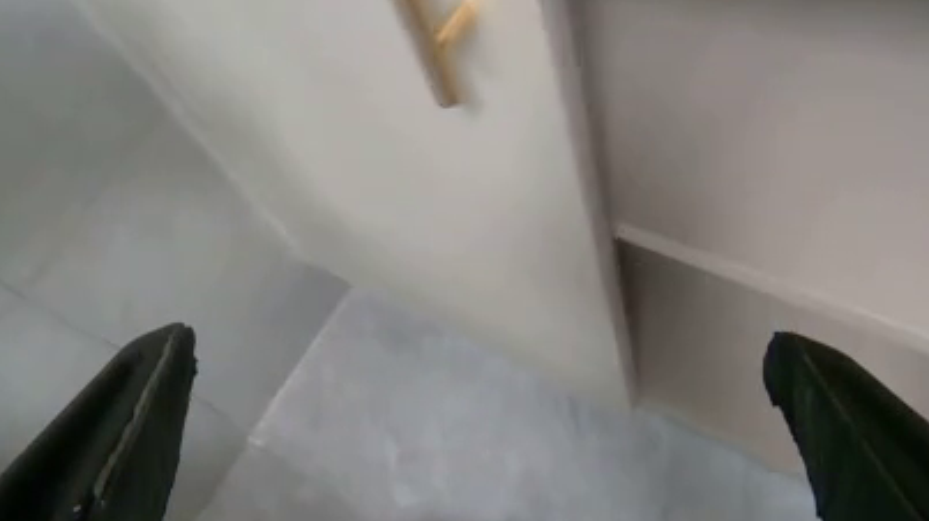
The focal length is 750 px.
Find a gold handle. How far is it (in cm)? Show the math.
Pixel: (436, 35)
Edges: (411, 34), (475, 7)
Apparent span = sqrt((475 - 411)**2 + (34 - 7)**2) = 69 px
Real span ~ 2.6 cm
Distance = focal length * real span / apparent span = 750 * 2.6 / 69 = 28.3 cm
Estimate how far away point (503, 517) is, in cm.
84.8
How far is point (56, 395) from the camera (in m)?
0.710
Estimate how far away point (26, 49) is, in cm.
53.8
